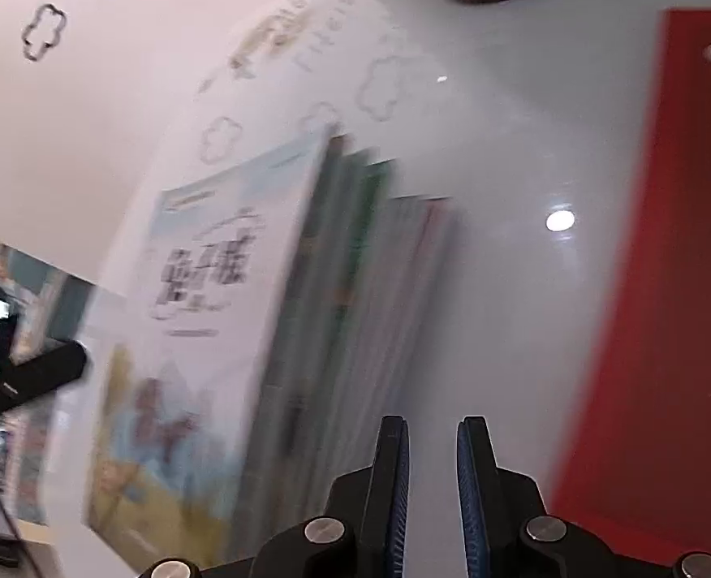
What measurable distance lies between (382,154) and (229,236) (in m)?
0.094

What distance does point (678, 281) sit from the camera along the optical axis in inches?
5.07

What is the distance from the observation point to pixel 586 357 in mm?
146

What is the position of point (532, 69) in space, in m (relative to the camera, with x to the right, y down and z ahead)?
(0.081, -0.106, 0.211)

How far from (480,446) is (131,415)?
20.1 cm

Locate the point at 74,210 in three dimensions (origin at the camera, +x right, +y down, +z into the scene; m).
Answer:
(-0.805, -0.223, 1.248)

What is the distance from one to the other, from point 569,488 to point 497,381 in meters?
0.046

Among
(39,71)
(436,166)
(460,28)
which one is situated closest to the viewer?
(436,166)

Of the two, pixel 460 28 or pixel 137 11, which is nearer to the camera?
pixel 460 28

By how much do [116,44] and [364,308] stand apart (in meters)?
1.440

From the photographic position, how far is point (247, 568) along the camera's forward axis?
7.2 centimetres

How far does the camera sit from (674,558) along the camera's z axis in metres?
0.100

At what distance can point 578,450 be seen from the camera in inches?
5.30

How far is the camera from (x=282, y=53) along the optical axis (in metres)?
0.448

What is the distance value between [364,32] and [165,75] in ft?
3.972

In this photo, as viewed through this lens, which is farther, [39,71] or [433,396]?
[39,71]

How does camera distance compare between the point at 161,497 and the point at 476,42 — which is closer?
the point at 161,497

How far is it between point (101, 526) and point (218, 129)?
380 mm

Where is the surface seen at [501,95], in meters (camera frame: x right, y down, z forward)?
(0.067, -0.093, 0.218)

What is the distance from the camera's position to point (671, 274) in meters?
0.131

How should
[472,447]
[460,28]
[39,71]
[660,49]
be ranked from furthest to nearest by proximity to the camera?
[39,71]
[460,28]
[660,49]
[472,447]

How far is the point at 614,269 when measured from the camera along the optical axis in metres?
0.149

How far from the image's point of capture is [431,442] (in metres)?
0.176
